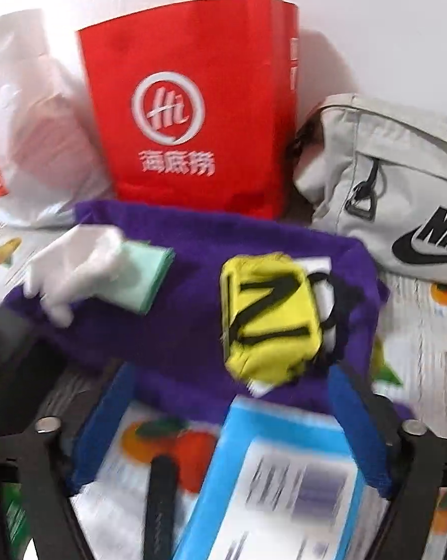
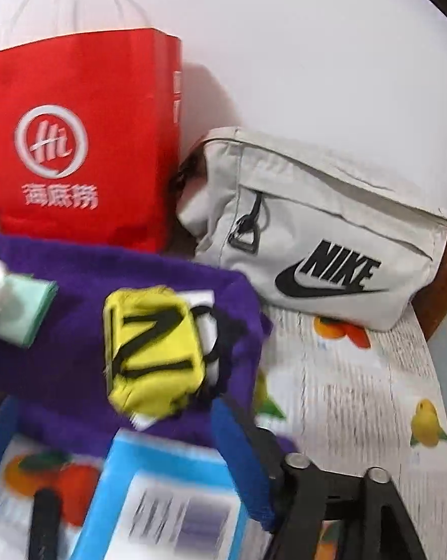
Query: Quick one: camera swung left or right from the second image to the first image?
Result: Left
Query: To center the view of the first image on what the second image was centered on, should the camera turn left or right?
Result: Right
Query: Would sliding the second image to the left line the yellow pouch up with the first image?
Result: No
